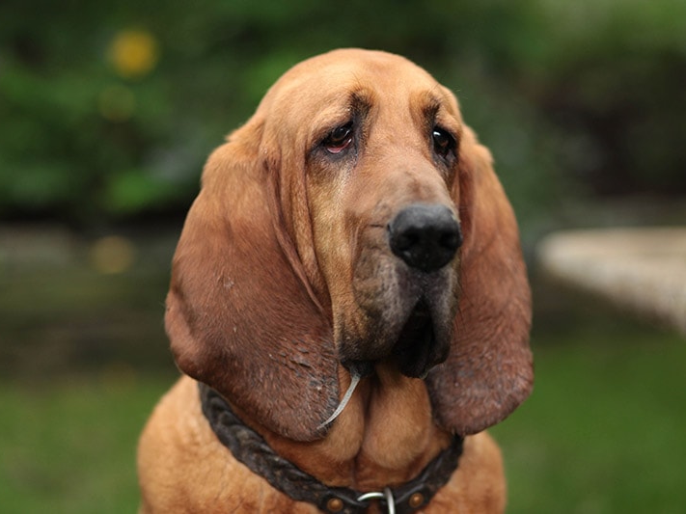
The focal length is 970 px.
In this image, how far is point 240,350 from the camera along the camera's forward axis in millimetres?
2793

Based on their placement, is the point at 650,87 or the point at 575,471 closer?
the point at 575,471

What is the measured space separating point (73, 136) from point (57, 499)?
2.67m

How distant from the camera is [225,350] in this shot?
9.11ft

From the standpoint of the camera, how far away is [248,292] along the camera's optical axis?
2.84 meters

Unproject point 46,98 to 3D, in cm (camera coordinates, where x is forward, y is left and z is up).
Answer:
(656, 202, 108)

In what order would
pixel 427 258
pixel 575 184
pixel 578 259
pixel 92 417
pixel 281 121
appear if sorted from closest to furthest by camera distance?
pixel 427 258
pixel 281 121
pixel 578 259
pixel 92 417
pixel 575 184

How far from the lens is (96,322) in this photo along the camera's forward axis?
23.4 feet

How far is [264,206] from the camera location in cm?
289

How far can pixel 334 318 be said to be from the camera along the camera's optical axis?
8.91 ft

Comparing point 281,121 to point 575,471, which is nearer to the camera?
point 281,121

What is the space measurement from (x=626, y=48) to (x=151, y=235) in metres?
4.15

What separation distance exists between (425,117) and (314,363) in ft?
2.61

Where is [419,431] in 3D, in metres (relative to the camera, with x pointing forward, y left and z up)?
(2.88, -0.23, -0.52)

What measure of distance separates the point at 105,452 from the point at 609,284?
3.15 meters

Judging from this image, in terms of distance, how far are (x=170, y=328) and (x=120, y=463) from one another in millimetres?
3123

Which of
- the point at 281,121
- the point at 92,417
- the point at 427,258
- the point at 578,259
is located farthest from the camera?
the point at 92,417

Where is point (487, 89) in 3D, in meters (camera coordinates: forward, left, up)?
(7.06, -1.06, 1.22)

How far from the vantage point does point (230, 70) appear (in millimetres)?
6575

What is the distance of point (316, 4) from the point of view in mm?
6486

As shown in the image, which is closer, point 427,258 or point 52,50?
point 427,258

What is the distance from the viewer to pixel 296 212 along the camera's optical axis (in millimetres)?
2840

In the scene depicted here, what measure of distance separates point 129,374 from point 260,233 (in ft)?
15.1
